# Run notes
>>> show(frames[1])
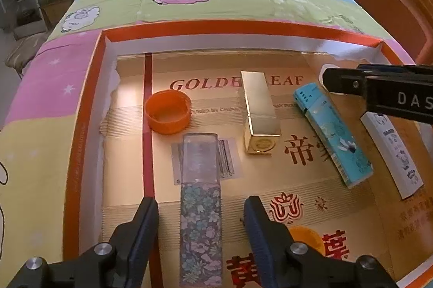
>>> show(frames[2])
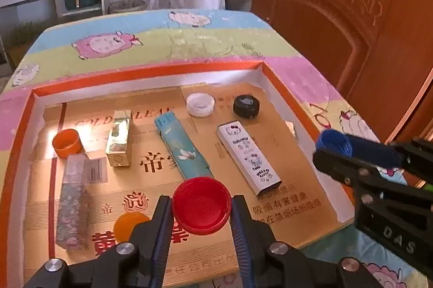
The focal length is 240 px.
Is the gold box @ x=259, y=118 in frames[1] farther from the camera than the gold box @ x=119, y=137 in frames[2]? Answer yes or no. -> no
